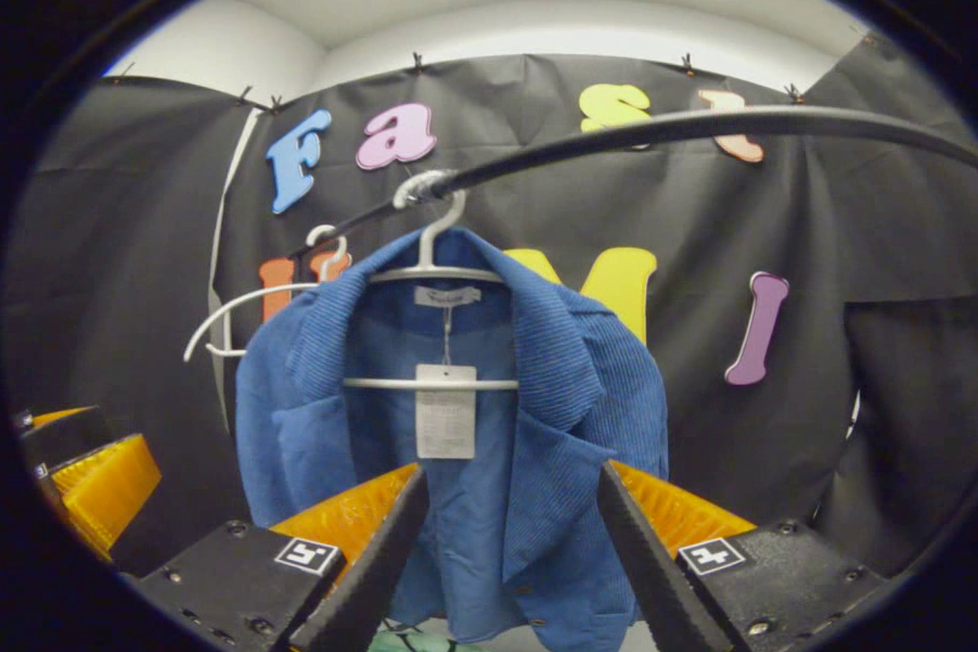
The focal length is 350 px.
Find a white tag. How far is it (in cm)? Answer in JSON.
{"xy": [440, 298], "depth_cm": 28.2}
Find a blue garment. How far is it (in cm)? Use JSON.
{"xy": [513, 564], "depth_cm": 27.3}
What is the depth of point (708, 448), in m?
0.751
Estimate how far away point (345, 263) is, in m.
0.737
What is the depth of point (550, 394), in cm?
24.6
